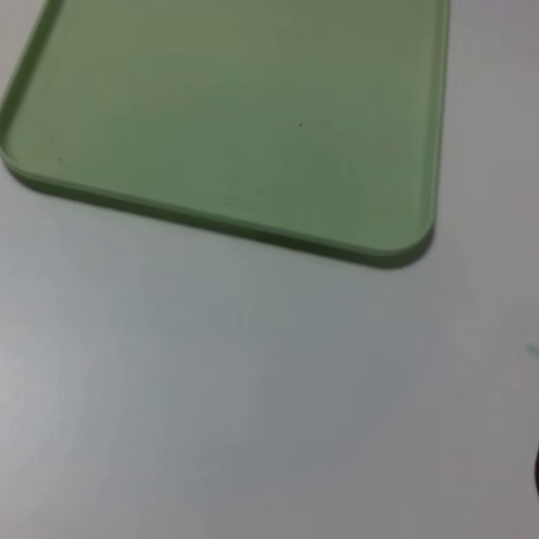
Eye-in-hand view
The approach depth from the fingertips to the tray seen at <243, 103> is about 0.365 m.
